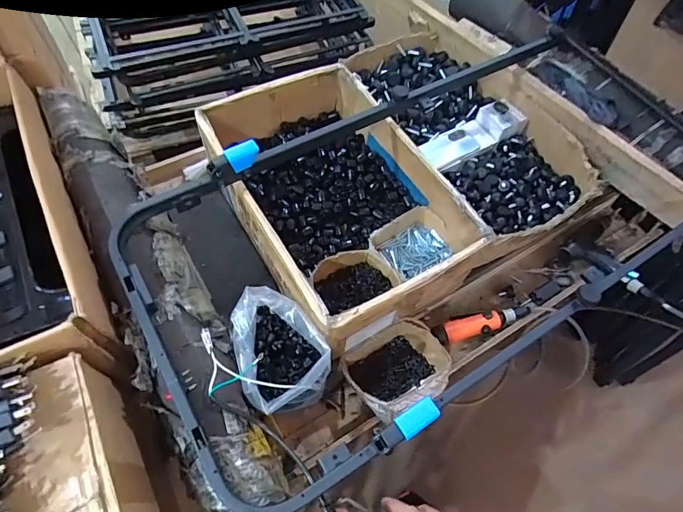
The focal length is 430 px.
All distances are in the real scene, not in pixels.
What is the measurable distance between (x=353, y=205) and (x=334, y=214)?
0.158 feet

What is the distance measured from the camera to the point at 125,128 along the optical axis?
165.8 centimetres

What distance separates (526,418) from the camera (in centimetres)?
136.4

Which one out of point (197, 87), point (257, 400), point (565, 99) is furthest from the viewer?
point (197, 87)

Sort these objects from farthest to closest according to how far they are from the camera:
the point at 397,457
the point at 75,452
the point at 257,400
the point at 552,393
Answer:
1. the point at 552,393
2. the point at 397,457
3. the point at 257,400
4. the point at 75,452

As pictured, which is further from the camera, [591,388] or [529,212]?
[591,388]

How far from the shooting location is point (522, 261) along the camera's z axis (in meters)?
0.988

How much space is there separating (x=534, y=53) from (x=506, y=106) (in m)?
0.146

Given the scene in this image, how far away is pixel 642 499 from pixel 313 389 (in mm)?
1451

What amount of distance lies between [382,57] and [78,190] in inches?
29.96

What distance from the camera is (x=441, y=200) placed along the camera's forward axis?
0.829 m

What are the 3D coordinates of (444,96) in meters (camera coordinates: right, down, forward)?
(0.247, -0.383, 1.040)

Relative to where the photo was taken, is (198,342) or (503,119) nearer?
(198,342)

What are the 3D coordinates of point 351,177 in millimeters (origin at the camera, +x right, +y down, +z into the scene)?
(23, -171, 941)

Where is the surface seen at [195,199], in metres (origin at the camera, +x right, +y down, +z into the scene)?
(-0.240, -0.093, 0.710)

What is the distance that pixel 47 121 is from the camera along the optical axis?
78.6cm

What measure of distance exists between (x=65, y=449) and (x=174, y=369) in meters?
0.139

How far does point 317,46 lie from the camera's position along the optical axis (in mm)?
2021

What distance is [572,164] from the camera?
37.21 inches

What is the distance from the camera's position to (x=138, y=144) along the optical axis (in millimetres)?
1701

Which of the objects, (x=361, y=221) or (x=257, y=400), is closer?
(x=257, y=400)

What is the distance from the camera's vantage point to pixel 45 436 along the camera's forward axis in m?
0.497

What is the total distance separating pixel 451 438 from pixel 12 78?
1.384 metres
